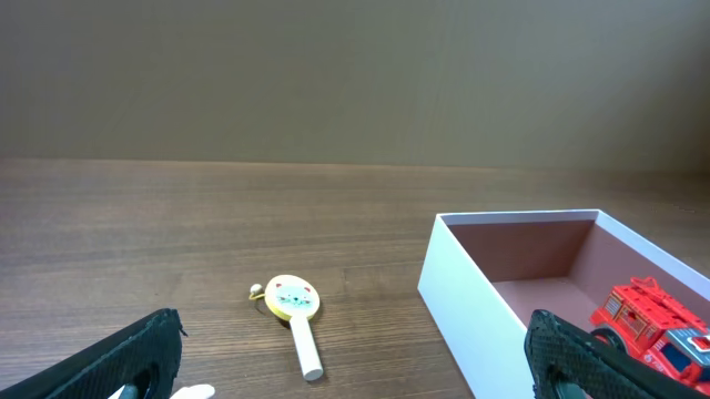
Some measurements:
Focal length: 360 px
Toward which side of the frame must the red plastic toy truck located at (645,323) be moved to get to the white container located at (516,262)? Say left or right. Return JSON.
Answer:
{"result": "left"}
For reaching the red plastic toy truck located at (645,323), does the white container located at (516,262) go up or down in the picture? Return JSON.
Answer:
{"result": "down"}
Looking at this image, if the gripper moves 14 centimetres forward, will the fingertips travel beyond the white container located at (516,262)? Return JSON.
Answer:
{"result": false}
